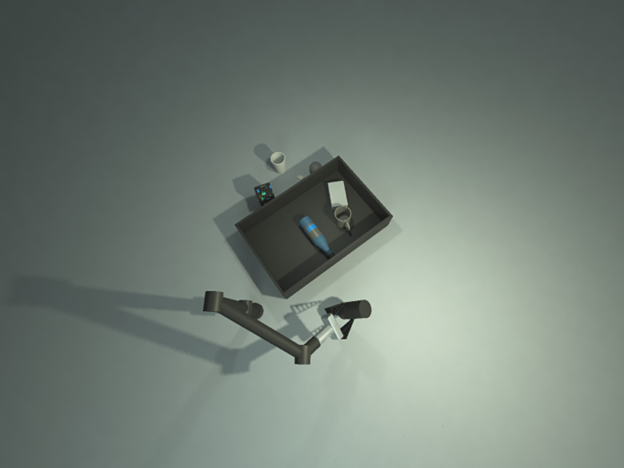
Query: Give me the depth of the point at (365, 430).
Result: Maybe 116 centimeters.
Query: The point at (292, 243) is how far from the camera?
Result: The camera is 141 centimeters from the point at (292, 243).
Query: What's the camera's distance to the cup @ (278, 159)?
Result: It's roughly 150 centimeters from the lens.
Query: Check which of the mug @ (342, 215) and the point at (305, 53) is farther from the camera.
Result: the point at (305, 53)
Query: The bottle @ (315, 235) — depth?
Result: It's about 136 centimeters away.
Query: is the point at (503, 463) nearer to camera compared to the point at (83, 370)
Result: Yes.
